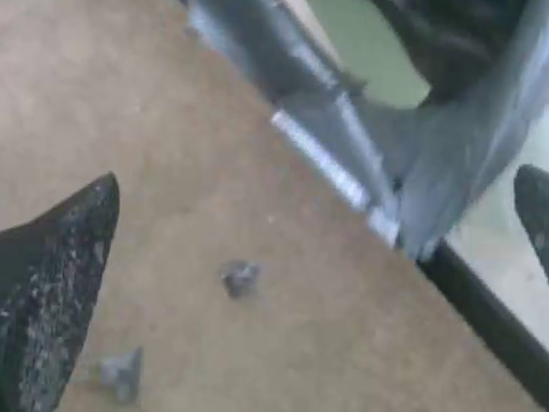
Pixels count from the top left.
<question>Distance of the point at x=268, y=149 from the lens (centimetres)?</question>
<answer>70.2 cm</answer>
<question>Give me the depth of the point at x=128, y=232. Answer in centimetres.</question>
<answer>59.4 cm</answer>
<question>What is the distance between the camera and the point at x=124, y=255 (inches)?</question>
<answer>22.9 in</answer>
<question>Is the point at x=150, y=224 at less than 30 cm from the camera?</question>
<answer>no</answer>
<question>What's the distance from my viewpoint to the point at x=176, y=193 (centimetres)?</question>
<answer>63.7 cm</answer>
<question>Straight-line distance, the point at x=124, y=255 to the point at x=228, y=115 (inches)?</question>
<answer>8.9 in</answer>
